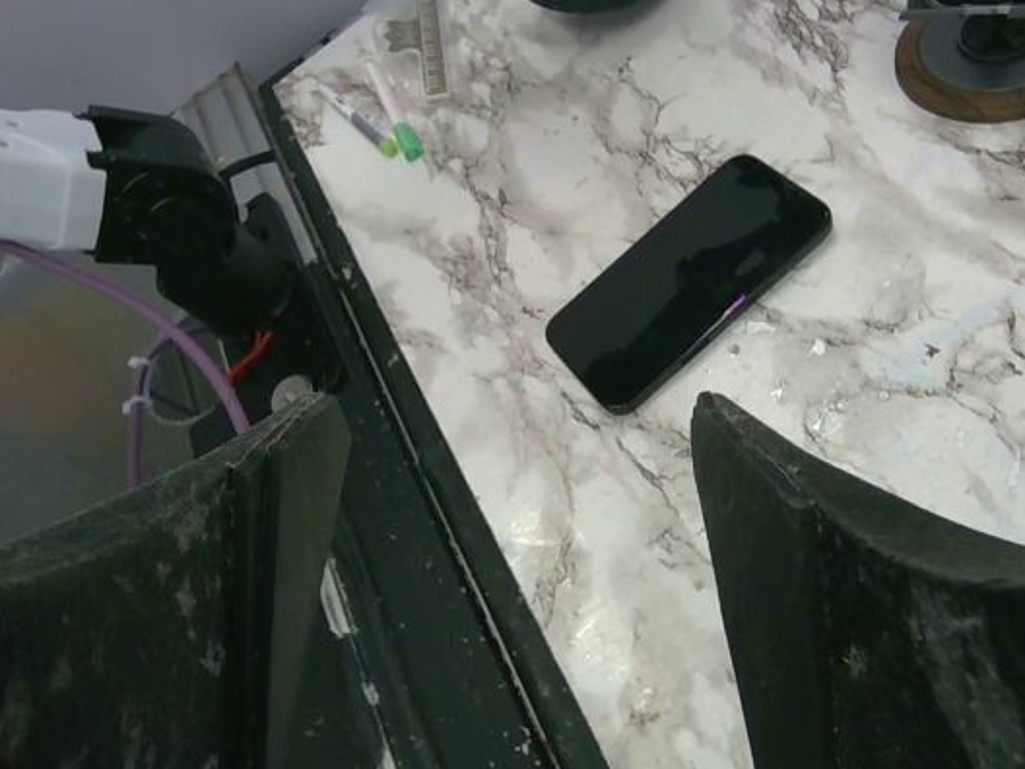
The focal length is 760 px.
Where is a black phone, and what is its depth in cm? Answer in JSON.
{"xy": [738, 234], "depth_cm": 38.3}
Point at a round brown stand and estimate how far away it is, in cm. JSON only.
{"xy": [1010, 101], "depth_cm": 36.1}
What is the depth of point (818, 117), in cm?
40.9
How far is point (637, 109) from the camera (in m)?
0.47
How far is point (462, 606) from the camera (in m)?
0.36
